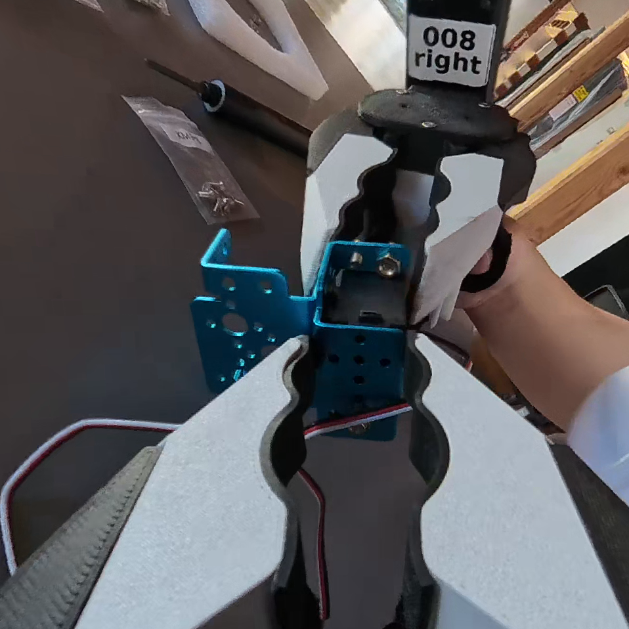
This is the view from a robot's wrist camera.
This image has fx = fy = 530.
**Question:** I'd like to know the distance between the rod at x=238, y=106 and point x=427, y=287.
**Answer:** roughly 181 mm

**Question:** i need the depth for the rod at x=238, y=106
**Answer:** roughly 303 mm

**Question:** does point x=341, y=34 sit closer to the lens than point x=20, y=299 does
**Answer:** no

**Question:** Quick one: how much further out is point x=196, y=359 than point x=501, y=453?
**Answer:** roughly 102 mm

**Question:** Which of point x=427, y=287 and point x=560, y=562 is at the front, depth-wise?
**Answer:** point x=560, y=562

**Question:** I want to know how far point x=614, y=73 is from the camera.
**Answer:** roughly 4529 mm

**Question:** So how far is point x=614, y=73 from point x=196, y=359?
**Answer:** roughly 5425 mm

